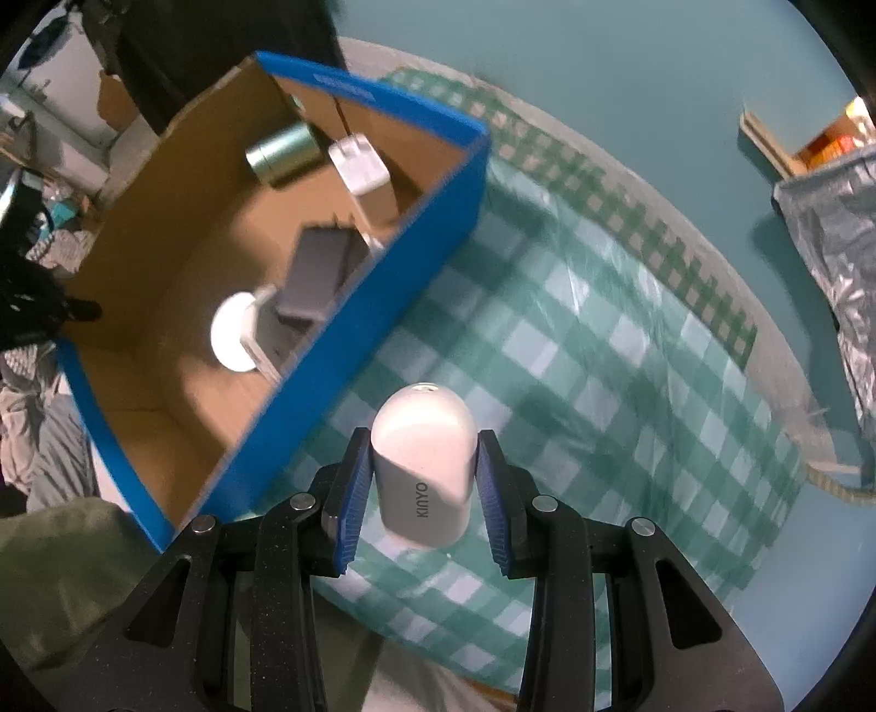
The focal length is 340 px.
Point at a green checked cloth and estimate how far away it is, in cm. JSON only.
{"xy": [603, 389], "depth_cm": 23.5}
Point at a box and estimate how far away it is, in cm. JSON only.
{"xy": [190, 436], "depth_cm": 24.9}
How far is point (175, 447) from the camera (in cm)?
22.0
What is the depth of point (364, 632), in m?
0.22
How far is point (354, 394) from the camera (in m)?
0.25
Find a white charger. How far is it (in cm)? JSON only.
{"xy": [424, 434], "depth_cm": 10.2}
